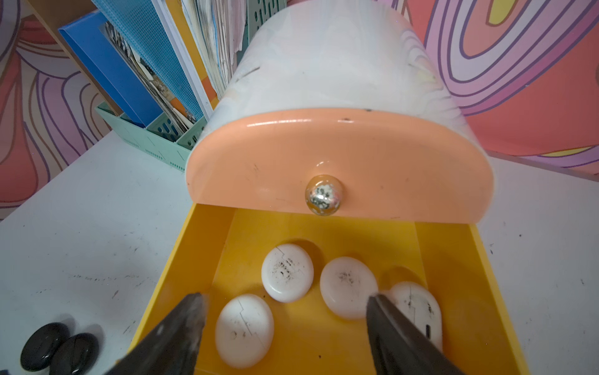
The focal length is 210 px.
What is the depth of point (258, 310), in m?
0.191
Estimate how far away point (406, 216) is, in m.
0.143
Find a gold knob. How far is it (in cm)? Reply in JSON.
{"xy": [323, 194], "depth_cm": 12.3}
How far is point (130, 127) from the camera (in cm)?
39.8
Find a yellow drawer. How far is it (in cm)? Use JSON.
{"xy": [454, 260], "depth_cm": 15.9}
